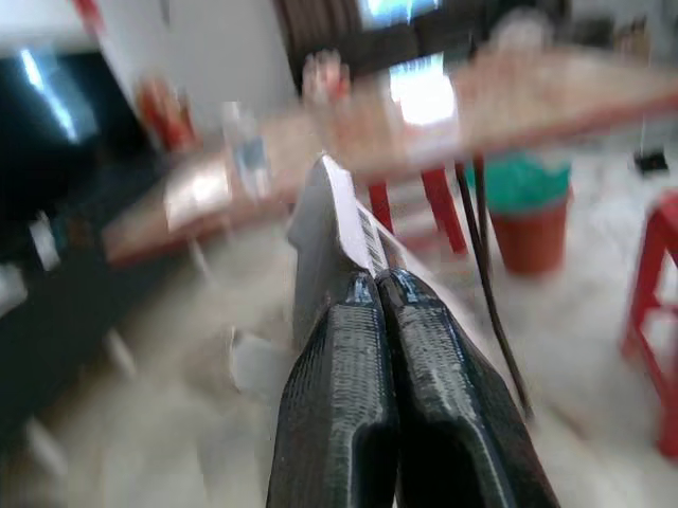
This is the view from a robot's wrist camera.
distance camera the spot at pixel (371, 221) The camera is 13.4 cm from the spot at pixel (371, 221).
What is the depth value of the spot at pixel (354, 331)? The spot at pixel (354, 331) sits about 6.5 cm away.
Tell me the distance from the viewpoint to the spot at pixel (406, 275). That's 8.6 cm.
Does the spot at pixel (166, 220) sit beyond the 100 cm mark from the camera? No.
